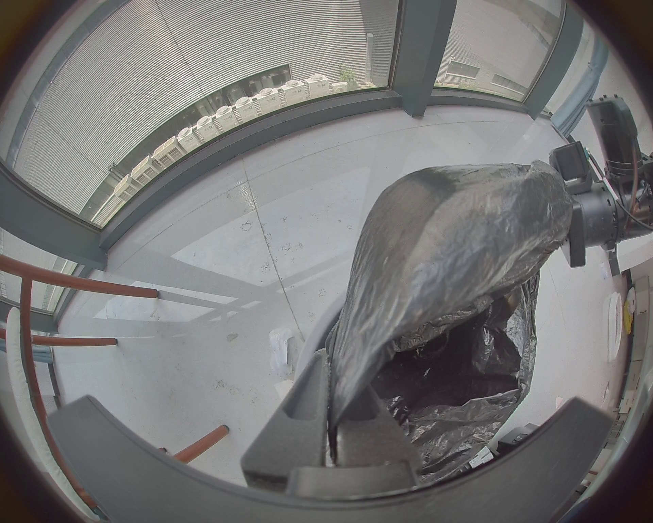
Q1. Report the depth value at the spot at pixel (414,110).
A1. about 491 mm

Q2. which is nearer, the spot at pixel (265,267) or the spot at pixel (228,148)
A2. the spot at pixel (265,267)

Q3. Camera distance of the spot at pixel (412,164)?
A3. about 455 mm

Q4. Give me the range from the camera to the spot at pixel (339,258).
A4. about 393 mm

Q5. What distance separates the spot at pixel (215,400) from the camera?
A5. about 314 mm

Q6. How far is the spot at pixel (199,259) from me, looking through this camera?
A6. about 409 mm

